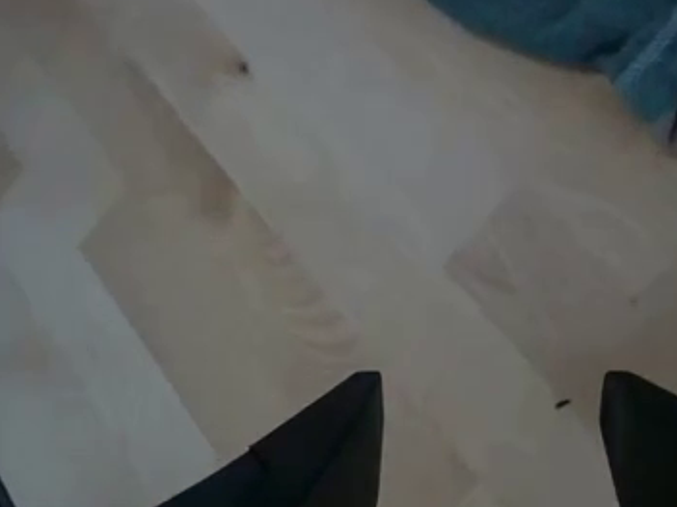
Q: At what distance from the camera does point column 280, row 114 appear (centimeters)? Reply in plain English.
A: Somewhere near 28.1 cm.
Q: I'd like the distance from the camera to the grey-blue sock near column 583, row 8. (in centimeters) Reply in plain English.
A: The grey-blue sock near column 583, row 8 sits about 20.8 cm away.
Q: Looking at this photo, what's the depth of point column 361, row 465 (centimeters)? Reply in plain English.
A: It's 8.4 cm away.
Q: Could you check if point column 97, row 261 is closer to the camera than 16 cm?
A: Nope
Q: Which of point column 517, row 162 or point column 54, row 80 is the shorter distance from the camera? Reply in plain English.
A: Point column 517, row 162 is nearer the lens.
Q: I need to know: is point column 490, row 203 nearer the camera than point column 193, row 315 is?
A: Yep
